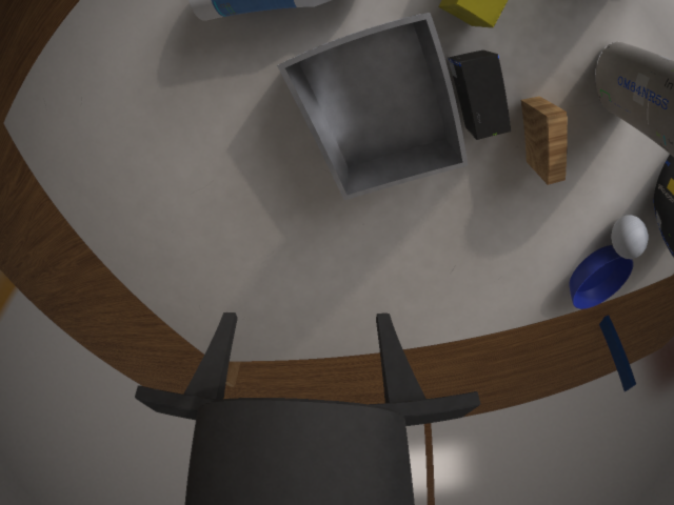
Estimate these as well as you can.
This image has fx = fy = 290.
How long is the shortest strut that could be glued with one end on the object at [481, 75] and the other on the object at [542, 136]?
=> About 2.5cm.
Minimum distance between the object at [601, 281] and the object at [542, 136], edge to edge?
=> About 19.6cm.
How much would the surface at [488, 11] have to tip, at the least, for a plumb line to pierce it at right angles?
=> About 0 deg.
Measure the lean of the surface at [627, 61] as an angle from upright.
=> About 0 deg.
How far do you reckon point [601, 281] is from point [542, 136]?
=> About 35.2cm.
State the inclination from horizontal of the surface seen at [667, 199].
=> About 73 deg.
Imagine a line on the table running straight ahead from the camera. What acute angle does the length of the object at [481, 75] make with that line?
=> About 27 deg.
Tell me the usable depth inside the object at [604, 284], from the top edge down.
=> About 2.8cm.
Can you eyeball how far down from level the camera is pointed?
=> About 45 deg.
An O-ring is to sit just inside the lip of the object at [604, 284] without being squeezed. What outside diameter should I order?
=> About 11.7cm.
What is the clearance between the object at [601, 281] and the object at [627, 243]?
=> About 0.7cm.
